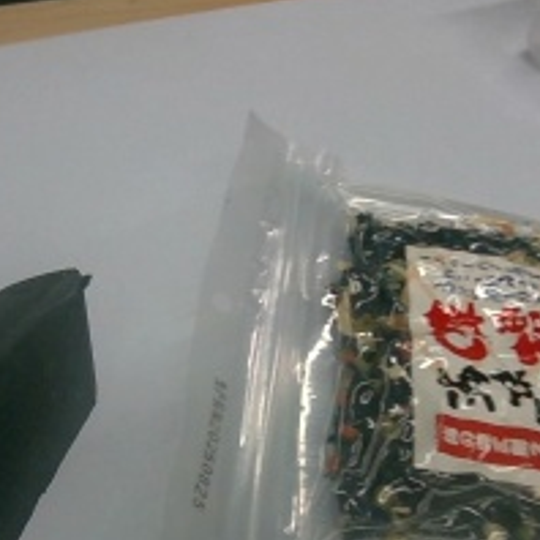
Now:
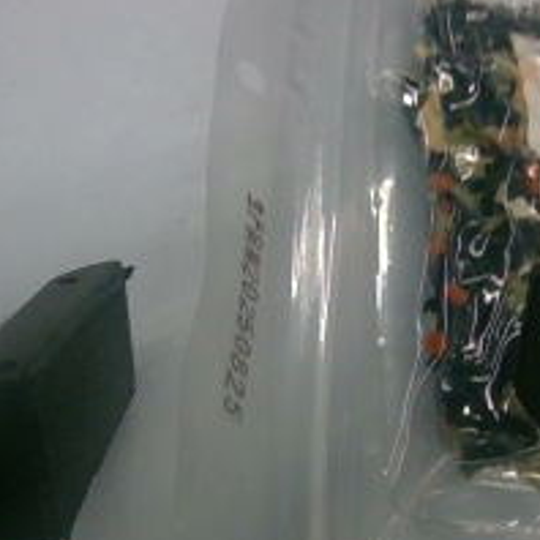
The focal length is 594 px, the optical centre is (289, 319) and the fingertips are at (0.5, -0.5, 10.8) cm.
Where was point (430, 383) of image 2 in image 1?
[327, 489]
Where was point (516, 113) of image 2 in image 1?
[402, 304]
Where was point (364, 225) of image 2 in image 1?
[292, 389]
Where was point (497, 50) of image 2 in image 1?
[394, 260]
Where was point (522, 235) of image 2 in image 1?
[393, 390]
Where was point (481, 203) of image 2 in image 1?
[371, 369]
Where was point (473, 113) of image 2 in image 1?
[371, 307]
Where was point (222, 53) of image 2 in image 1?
[204, 286]
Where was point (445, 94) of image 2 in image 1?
[355, 294]
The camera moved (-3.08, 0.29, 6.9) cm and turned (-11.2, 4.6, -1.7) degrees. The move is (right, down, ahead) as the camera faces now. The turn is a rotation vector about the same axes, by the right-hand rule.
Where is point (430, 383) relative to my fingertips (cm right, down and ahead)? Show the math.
Match in image 1: (327, 489)
Lens distortion: small
With the camera's turn undone = (327, 489) rotated by (11.2, -4.6, 1.7) degrees = (275, 369)
Disparity in x = 275 - 430 = -155 px
Pixels from centre = 275 - 289 = -14 px
Depth = (focal length * move right - pixels from centre * move ahead) / disparity = (594 * (-3.08) - (-14) * 6.9) / (-155) = (-1829.52 - (-96.6)) / (-155) = -1732.92 / (-155) = 11.2 cm
Right of the camera = (x - centre x) * depth / focal length = (430 - 289) * 11.2 / 594 = 2.7 cm
Down from the camera = (y - centre y) * depth / focal length = (383 - 319) * 11.2 / 594 = 1.2 cm
From the fingertips = (right, down, depth) - fingertips = (2.7, 1.2, 11.2) - (0.5, -0.5, 10.8) = (2.2, 1.7, 0.4) cm
Between the fingers? maybe
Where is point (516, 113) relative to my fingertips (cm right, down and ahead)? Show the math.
Match in image 1: (402, 304)
Lens distortion: small
With the camera's turn undone = (402, 304) rotated by (11.2, -4.6, 1.7) degrees = (357, 189)
Disparity in x = 357 - 516 = -159 px
Pixels from centre = 357 - 289 = 68 px
Depth = (focal length * move right - pixels from centre * move ahead) / disparity = (594 * (-3.08) - 68 * 6.9) / (-159) = (-1829.52 - 469.2) / (-159) = -2298.72 / (-159) = 14.5 cm
Right of the camera = (x - centre x) * depth / focal length = (516 - 289) * 14.5 / 594 = 5.5 cm
Down from the camera = (y - centre y) * depth / focal length = (113 - 319) * 14.5 / 594 = -5.0 cm
From the fingertips = (right, down, depth) - fingertips = (5.5, -5.0, 14.5) - (0.5, -0.5, 10.8) = (5.0, -4.5, 3.7) cm
Between the fingers? no
